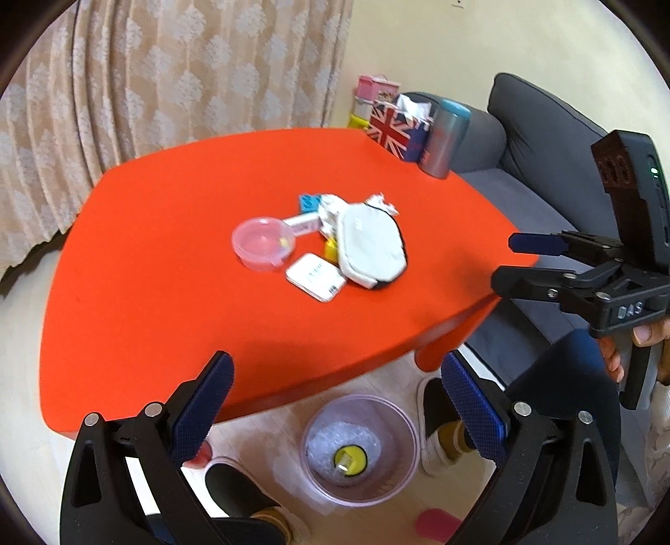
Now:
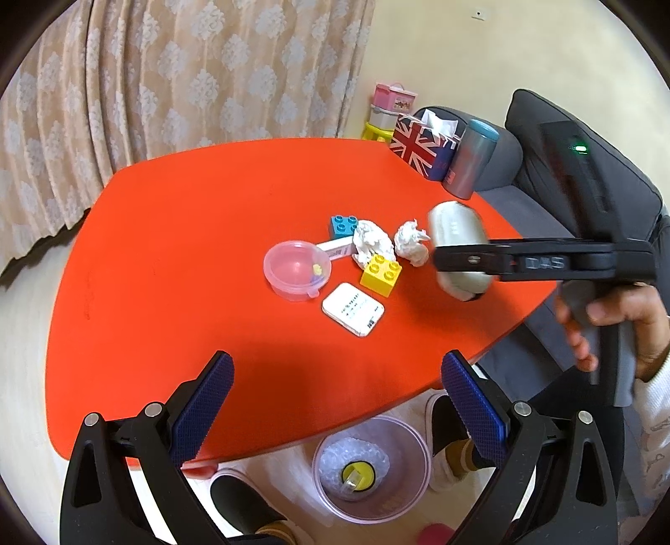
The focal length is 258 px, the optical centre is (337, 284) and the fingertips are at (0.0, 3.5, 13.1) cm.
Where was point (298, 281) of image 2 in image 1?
[264, 253]
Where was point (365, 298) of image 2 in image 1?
[328, 266]
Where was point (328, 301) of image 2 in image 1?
[292, 269]
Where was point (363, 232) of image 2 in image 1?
[326, 205]
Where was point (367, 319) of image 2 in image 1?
[329, 285]
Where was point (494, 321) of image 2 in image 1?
[464, 293]
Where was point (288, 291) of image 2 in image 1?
[254, 262]
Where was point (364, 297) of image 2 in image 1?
[327, 265]
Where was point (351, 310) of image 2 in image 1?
[314, 277]
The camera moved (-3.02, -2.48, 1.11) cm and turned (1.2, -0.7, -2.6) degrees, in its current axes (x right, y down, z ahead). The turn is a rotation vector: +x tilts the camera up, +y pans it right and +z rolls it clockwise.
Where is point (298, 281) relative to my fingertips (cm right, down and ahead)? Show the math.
In image 1: (264, 253)
Lens distortion: too large to triangulate
Depth ≈ 22.2 cm
Right of the camera = (x - centre x) × depth / focal length = (298 - 337) × 22.2 / 258 = -3.4 cm
Down from the camera = (y - centre y) × depth / focal length = (281 - 284) × 22.2 / 258 = -0.3 cm
From the fingertips = (right, down, depth) - fingertips = (-3.4, -0.3, 22.2) - (0.0, 3.5, 13.1) = (-3.4, -3.8, 9.1) cm
Between the fingers? no
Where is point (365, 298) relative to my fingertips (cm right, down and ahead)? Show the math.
In image 1: (328, 266)
Lens distortion: small
Corrected for the turn = (328, 266) rotated by (-1.2, 0.7, 2.6) degrees = (332, 271)
Parallax in x = 332 - 365 = -33 px
Pixels from centre = 332 - 337 = -5 px
Depth = (focal length × move right - pixels from centre × move ahead) / parallax = (258 × (-3.02) - (-5) × 1.11) / (-33) = (-779.16 - (-5.55)) / (-33) = -773.61 / (-33) = 23.4 cm
Right of the camera = (x - centre x) × depth / focal length = (365 - 337) × 23.4 / 258 = 2.5 cm
Down from the camera = (y - centre y) × depth / focal length = (298 - 284) × 23.4 / 258 = 1.3 cm
From the fingertips = (right, down, depth) - fingertips = (2.5, 1.3, 23.4) - (0.0, 3.5, 13.1) = (2.5, -2.2, 10.3) cm
Between the fingers? no
